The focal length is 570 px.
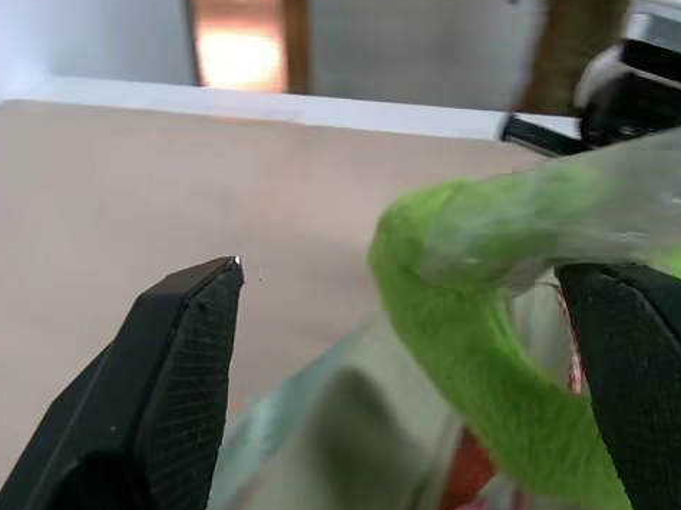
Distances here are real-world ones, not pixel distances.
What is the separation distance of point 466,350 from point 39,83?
2.635ft

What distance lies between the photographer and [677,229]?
9.2cm

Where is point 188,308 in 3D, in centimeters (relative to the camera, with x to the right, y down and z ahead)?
(-2.0, 0.7, 7.6)

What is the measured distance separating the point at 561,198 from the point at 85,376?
7.7 cm

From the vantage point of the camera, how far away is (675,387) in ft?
0.22

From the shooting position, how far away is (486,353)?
121 mm

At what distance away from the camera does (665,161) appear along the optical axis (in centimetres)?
9.1

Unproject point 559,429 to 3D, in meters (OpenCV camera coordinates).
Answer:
(0.045, 0.036, 0.116)

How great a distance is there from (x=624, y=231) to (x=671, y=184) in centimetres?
1.1

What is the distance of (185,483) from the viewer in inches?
2.76

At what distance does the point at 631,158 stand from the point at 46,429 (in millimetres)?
94

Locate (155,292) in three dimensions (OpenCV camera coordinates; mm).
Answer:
(-26, 5, 79)

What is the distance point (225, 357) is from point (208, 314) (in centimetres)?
1.2

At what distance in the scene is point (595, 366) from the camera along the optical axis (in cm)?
8.7

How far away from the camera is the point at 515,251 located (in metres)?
0.10

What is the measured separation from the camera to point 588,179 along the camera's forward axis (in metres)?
0.09

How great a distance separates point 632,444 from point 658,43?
175mm

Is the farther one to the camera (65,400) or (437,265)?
(437,265)

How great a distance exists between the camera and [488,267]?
0.10m
